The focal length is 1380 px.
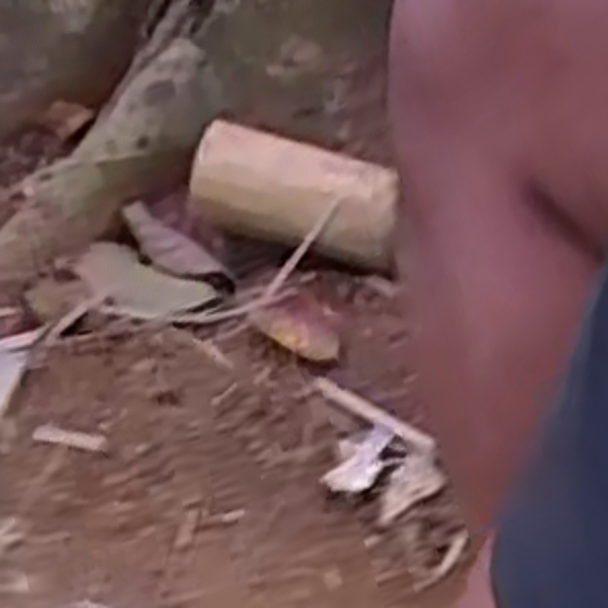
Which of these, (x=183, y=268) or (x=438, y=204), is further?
(x=183, y=268)

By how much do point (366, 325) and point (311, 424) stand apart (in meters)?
0.090

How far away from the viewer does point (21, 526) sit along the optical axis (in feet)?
2.759

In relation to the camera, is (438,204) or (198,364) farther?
(198,364)

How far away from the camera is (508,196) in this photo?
43.9 centimetres

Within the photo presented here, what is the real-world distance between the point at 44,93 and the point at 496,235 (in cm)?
67.7

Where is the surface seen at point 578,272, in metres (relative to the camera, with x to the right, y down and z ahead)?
(0.088, -0.010, 0.448)

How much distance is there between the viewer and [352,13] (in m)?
1.004

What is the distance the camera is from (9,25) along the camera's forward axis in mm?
1033

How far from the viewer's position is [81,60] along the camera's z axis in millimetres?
1057

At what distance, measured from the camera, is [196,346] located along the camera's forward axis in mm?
952

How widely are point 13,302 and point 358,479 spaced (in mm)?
285

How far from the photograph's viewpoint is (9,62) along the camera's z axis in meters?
1.045

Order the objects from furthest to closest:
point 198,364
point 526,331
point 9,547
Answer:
point 198,364
point 9,547
point 526,331

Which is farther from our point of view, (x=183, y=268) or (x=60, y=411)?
(x=183, y=268)

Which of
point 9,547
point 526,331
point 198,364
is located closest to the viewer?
point 526,331

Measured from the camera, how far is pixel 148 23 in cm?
103.8

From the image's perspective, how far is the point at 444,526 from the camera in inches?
33.05

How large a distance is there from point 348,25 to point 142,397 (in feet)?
1.023

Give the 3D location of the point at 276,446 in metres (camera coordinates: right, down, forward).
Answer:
(-0.018, 0.091, 0.874)

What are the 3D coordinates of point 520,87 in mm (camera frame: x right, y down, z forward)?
(66, -65, 423)

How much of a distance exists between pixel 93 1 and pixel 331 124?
19.8cm

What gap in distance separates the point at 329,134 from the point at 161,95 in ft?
0.426
